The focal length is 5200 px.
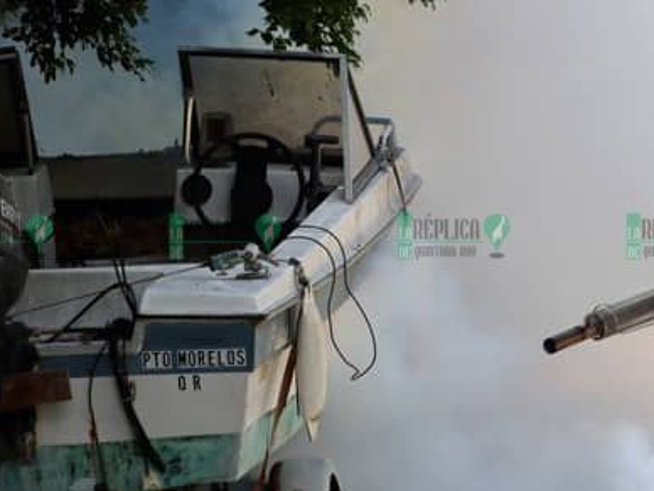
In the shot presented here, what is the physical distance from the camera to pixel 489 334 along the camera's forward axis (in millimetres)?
34248

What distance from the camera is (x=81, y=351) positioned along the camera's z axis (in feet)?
64.8

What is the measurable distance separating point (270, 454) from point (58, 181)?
6.69 m

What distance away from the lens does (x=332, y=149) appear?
88.0 feet

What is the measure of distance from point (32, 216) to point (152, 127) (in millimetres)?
5355

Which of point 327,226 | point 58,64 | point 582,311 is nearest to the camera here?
point 327,226

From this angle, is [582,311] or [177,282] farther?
[582,311]

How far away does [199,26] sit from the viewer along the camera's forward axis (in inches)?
1351

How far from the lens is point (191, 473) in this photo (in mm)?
19909

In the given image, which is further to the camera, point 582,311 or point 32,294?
point 582,311

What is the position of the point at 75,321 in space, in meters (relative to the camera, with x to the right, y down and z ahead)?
(-1.01, 0.30, 20.80)

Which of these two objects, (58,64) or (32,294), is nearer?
(32,294)

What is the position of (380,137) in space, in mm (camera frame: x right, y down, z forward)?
(288, -585, 28186)

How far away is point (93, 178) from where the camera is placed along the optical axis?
2821 centimetres

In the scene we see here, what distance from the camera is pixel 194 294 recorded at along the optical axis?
1988 cm

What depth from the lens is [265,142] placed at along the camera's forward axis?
26.8 metres

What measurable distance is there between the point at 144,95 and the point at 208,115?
4.78m

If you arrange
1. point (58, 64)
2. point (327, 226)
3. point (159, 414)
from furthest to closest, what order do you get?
point (58, 64) > point (327, 226) > point (159, 414)

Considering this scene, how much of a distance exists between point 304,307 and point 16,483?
6.50ft

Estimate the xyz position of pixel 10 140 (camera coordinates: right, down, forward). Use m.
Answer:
(-1.59, -0.53, 26.18)

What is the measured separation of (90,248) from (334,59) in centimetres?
210

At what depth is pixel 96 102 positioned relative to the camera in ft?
105

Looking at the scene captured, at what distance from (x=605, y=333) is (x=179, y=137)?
3.22m
